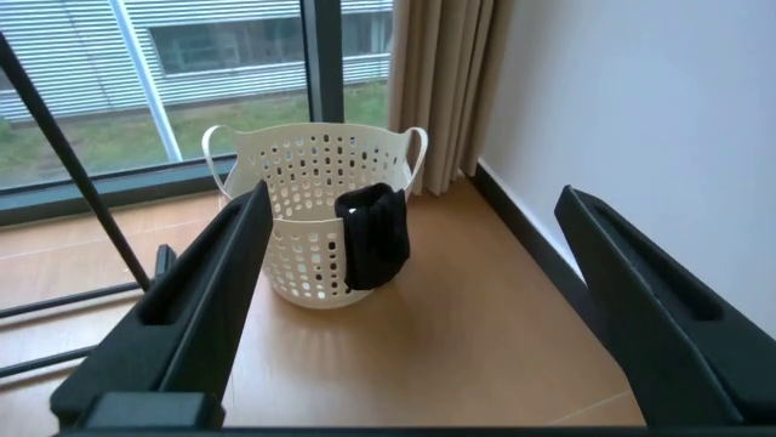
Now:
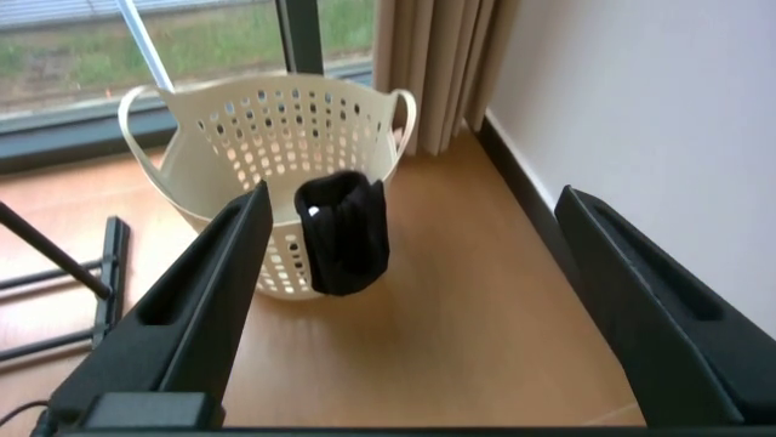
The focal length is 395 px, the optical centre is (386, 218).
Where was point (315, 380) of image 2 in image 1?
[344, 377]
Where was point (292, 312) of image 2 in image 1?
[321, 323]
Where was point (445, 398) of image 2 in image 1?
[462, 390]
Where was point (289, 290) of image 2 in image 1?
[321, 296]
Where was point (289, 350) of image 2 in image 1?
[319, 352]
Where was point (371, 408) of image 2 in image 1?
[395, 399]
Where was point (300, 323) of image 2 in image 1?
[328, 330]
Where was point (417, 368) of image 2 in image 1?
[435, 365]
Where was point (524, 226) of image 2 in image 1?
[519, 250]
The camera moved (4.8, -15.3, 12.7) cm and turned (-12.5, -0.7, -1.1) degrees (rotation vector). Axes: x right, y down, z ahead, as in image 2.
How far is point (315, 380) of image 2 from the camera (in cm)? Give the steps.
Same point in image 1: (344, 377)
Lens distortion: small
Without the rotation = (344, 377) rotated by (12.5, 0.7, 1.1) degrees = (349, 283)
Parallax in y = 283 − 380 = -97 px
Pixels from centre = 283 − 218 = 65 px
Depth = (focal length × move down − pixels from centre × move ahead) ÷ parallax = (395 × (-15.3) − 65 × 12.7) ÷ (-97) = (-6043.5 − 825.5) ÷ (-97) = -6869 ÷ (-97) = 70.8 cm
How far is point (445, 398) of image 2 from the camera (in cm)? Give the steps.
Same point in image 1: (462, 390)
Lens distortion: small
Without the rotation = (462, 390) rotated by (12.5, 0.7, 1.1) degrees = (460, 297)
Parallax in y = 297 − 398 = -101 px
Pixels from centre = 297 − 218 = 79 px
Depth = (focal length × move down − pixels from centre × move ahead) ÷ parallax = (395 × (-15.3) − 79 × 12.7) ÷ (-101) = (-6043.5 − 1003.3) ÷ (-101) = -7046.8 ÷ (-101) = 69.8 cm
